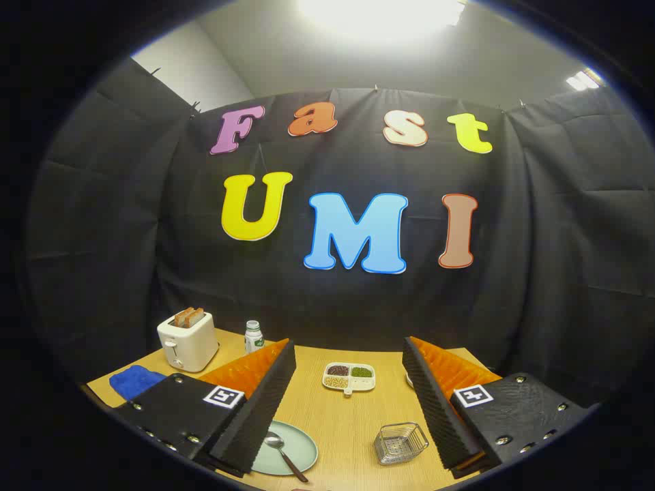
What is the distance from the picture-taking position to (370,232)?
72.0 cm

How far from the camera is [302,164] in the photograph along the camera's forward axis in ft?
2.569

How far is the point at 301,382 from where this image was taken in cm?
53.6

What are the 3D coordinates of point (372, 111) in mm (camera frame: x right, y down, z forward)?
(161, -632, 747)

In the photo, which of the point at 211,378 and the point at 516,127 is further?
the point at 516,127

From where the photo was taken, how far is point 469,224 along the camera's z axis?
656 millimetres

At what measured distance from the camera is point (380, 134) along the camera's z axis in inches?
28.87

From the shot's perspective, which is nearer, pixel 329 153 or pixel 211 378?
pixel 211 378

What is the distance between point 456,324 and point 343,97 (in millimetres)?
1153

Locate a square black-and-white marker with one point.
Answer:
(224,397)

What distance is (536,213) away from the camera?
568mm

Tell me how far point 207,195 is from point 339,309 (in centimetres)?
77.3

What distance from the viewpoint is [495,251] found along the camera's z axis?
0.625 m

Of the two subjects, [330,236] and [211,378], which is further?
[330,236]

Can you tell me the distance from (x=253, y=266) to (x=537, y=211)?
1129 millimetres

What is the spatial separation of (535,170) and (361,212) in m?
0.770

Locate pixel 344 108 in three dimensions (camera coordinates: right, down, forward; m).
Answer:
(0.051, -0.662, 0.770)

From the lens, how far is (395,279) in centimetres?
70.4
